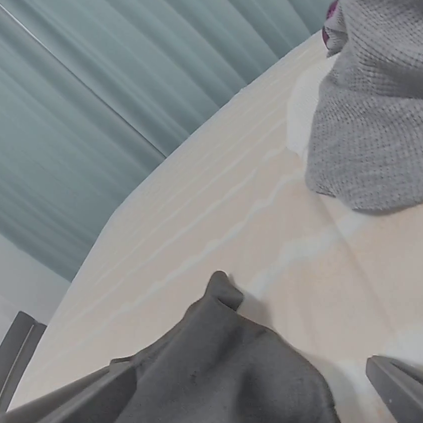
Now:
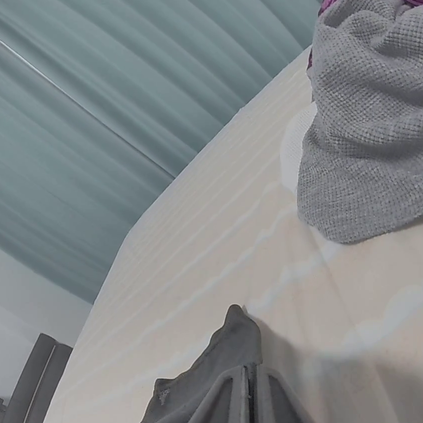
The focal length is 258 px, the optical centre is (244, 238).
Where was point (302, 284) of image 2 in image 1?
[311, 267]
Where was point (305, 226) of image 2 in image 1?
[315, 194]
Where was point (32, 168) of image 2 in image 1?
[22, 138]
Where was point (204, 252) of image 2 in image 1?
[186, 228]
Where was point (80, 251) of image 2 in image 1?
[65, 229]
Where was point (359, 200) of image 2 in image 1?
[400, 153]
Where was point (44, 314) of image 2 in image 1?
[25, 292]
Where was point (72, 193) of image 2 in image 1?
[60, 167]
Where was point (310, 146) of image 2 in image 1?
[331, 88]
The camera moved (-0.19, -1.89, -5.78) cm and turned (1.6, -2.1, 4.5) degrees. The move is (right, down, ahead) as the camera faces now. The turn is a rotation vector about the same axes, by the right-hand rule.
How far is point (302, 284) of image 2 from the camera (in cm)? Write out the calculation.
In image 1: (311, 267)
Lens distortion: small
With the camera's turn undone = (311, 267) rotated by (-1.6, 2.1, -4.5) degrees = (324, 269)
Parallax in x = 324 - 302 = 22 px
Pixels from centre = 324 - 244 = 80 px
Depth = (focal length * move right - pixels from centre * move ahead) / parallax = (258 * (-0.19) - 80 * (-5.78)) / 22 = (-49.02 - (-462.4)) / 22 = 413.38 / 22 = 18.8 cm
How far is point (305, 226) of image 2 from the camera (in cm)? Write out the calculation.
In image 1: (315, 194)
Lens distortion: small
With the camera's turn undone = (315, 194) rotated by (-1.6, 2.1, -4.5) degrees = (321, 195)
Parallax in y = 195 - 226 = -31 px
Pixels from centre = 195 - 238 = -43 px
Depth = (focal length * move down - pixels from centre * move ahead) / parallax = (258 * (-1.89) - (-43) * (-5.78)) / (-31) = (-487.62 - 248.54) / (-31) = -736.16 / (-31) = 23.7 cm
